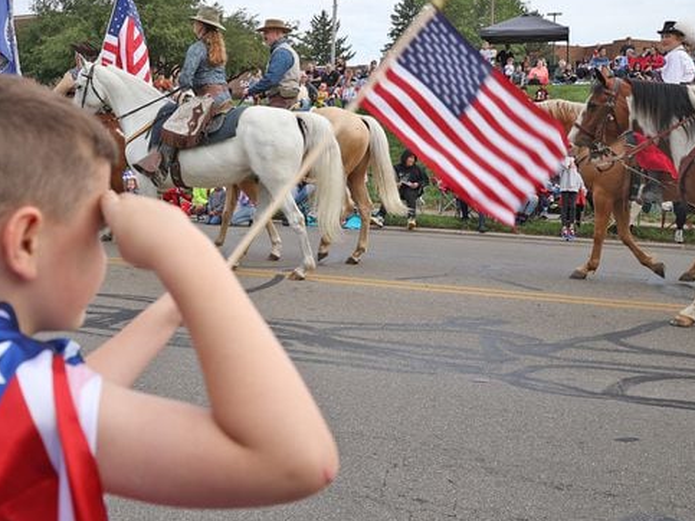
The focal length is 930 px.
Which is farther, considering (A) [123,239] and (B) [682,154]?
(B) [682,154]

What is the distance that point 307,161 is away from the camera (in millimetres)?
1775

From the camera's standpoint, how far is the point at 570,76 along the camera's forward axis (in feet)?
129

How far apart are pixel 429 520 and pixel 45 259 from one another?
9.84 ft

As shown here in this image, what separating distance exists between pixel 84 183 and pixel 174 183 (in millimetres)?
9566

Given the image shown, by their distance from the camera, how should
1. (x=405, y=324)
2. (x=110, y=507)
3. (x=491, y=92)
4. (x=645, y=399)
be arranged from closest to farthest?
(x=491, y=92)
(x=110, y=507)
(x=645, y=399)
(x=405, y=324)

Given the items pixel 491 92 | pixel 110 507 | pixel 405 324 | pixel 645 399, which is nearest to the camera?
pixel 491 92

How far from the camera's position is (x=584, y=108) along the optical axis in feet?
31.4

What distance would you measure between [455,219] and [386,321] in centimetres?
907

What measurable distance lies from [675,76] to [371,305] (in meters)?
5.22

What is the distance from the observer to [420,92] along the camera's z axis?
2504 mm

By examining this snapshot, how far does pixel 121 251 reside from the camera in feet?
3.86

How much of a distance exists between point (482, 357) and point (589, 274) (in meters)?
4.36

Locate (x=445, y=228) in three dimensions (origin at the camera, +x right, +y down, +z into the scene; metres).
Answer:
(1.71, -0.57, 16.31)

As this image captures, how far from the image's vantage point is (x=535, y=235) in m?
15.6

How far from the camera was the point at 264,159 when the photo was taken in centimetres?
1004

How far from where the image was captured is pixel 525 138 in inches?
104

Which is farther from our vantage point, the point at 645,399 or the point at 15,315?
the point at 645,399

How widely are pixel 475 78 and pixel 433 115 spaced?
154 mm

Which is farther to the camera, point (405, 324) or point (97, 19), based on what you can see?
point (97, 19)

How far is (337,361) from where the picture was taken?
651cm

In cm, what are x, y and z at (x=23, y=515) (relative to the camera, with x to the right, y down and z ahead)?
(-40, 32, 114)

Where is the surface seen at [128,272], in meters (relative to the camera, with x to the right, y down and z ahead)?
(-2.33, 0.13, 9.84)
